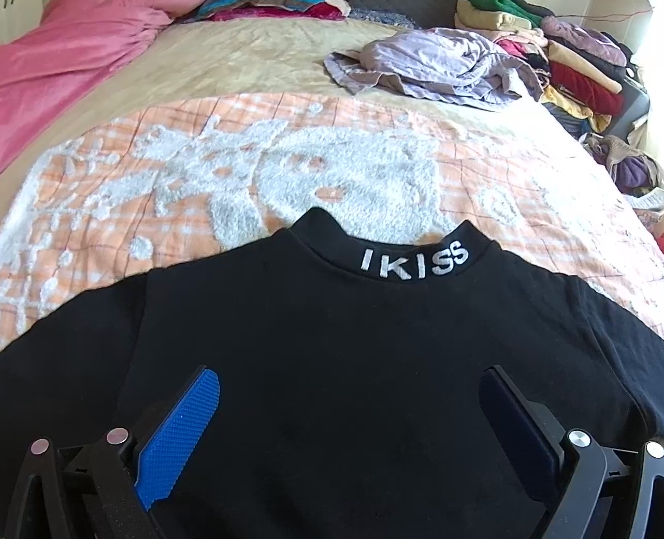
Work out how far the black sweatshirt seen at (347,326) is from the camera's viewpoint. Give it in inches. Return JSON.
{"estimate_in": 7.4}
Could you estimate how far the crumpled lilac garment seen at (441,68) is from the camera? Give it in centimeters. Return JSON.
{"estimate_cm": 53.3}
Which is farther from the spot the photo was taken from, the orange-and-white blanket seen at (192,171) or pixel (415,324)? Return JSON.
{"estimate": "orange-and-white blanket seen at (192,171)"}
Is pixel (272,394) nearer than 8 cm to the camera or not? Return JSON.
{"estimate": false}
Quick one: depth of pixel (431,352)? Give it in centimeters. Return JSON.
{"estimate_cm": 18.5}
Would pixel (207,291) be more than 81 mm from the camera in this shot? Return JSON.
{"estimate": true}
